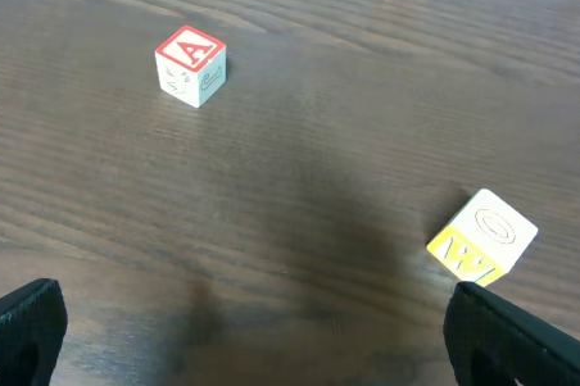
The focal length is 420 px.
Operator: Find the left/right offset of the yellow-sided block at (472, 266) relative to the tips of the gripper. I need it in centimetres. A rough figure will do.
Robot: 10 centimetres to the right, approximately.
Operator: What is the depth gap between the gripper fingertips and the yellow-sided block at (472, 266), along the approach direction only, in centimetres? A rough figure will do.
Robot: Something like 8 centimetres.
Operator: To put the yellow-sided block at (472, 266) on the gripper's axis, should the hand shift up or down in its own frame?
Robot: Go down.
